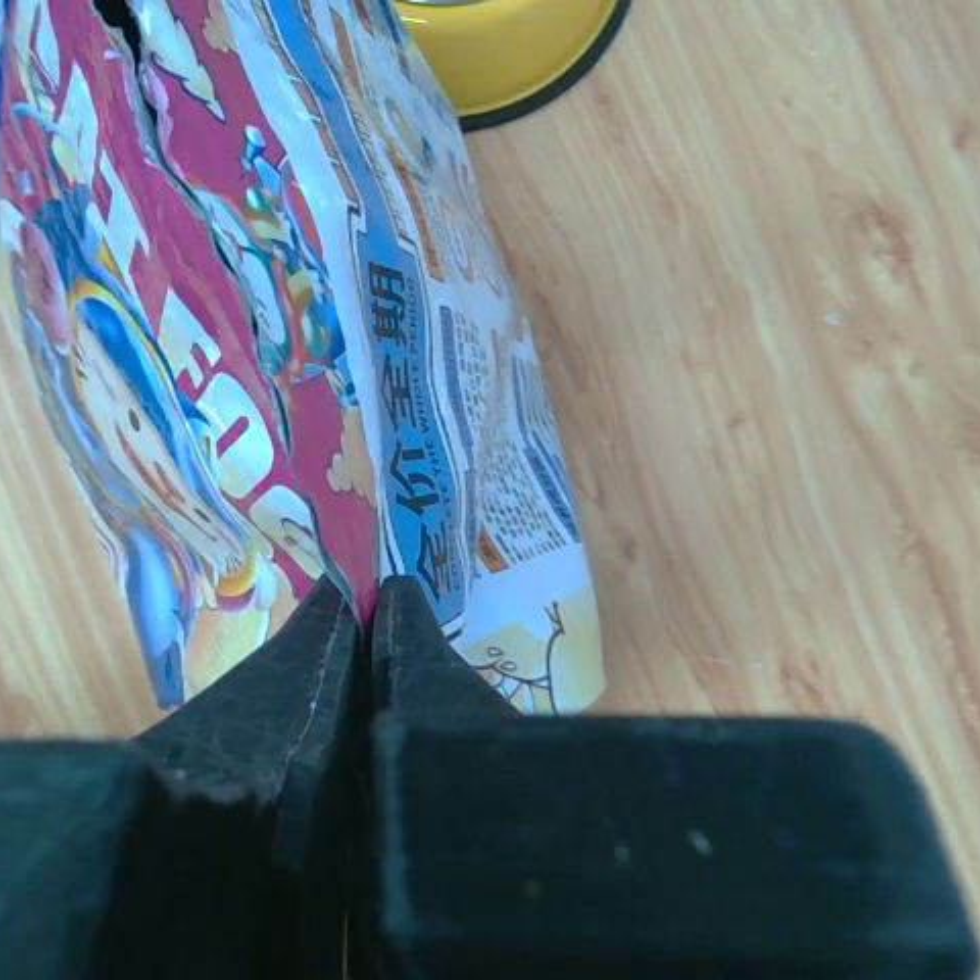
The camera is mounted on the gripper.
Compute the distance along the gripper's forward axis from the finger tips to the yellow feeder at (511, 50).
The forward distance from the fingertips along the tool axis to the yellow feeder at (511, 50) is 34.4 centimeters.

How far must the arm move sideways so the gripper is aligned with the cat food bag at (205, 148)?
The lateral offset of the cat food bag at (205, 148) from the gripper fingertips is 3.1 centimeters left.

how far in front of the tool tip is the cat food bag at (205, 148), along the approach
Moving straight along its axis, the tool tip reaches the level of the cat food bag at (205, 148) after 6.4 centimeters.

